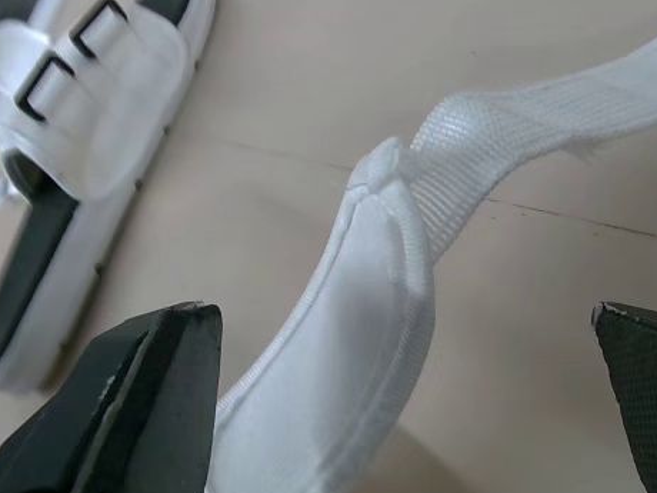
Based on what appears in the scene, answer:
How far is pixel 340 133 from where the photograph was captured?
22.9cm

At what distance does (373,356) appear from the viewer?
0.319ft

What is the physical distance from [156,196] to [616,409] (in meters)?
0.272

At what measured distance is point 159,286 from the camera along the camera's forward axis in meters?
0.284

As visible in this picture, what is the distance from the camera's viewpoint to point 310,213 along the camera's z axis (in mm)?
222

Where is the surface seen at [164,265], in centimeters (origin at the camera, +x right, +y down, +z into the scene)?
(-8.3, 1.0, 28.9)

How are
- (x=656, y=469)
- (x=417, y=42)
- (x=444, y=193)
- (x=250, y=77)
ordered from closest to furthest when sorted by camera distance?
1. (x=656, y=469)
2. (x=444, y=193)
3. (x=417, y=42)
4. (x=250, y=77)

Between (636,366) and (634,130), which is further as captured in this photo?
(634,130)

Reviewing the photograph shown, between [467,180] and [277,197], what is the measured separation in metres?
0.134

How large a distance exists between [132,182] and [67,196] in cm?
3.6

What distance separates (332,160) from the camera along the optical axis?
22.6 cm

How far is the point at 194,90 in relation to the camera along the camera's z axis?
34.3 centimetres

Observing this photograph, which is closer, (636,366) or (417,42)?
(636,366)

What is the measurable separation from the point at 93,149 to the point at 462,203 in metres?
0.256

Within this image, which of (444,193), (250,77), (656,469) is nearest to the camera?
(656,469)

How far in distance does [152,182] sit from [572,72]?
24.9cm

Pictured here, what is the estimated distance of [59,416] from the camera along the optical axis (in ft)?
0.201

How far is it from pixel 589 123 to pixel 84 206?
27.2 cm

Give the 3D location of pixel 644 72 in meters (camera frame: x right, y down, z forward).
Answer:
(0.080, -0.044, 0.140)

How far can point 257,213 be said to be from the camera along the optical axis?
24.8cm

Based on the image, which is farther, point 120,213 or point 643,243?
point 120,213

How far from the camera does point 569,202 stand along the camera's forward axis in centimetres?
14.3

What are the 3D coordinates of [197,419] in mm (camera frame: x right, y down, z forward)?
(-19, 25, 83)
